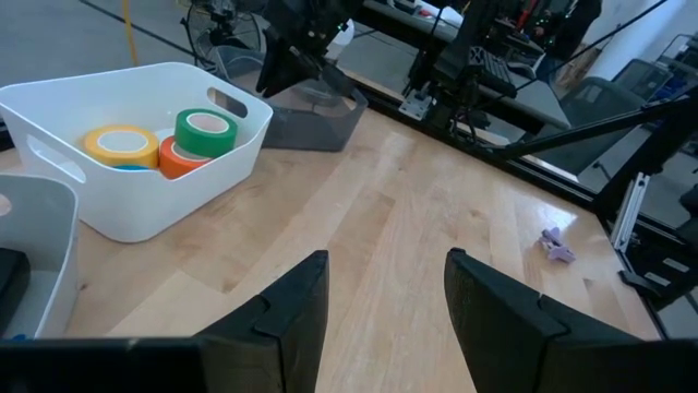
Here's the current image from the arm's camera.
Input: Looking down the gripper's axis, how far ahead of the tips is the yellow tape roll near (120,145)? In centimeters, please. Round it.
Output: 23 cm
Input: Looking down the gripper's axis, how far ahead of the tips is the grey bin near (39,219)? In centimeters, please. Round it.
Output: 11 cm
Input: Looking down the gripper's axis, how far ahead of the tips is the white bin near (134,202)? In centimeters, please. Round it.
Output: 15 cm
Input: How far laterally do the gripper fingers have to travel to be aligned with the yellow tape roll near (120,145)? In centimeters, please. Round it.
Output: Left by 23 cm
Input: How far to the side of the end effector does the white bin near (134,202) lie? In centimeters, please. Round it.
Output: Left by 17 cm
Input: Can you see if the grey bin near (39,219) is left of the fingertips?
Output: Yes
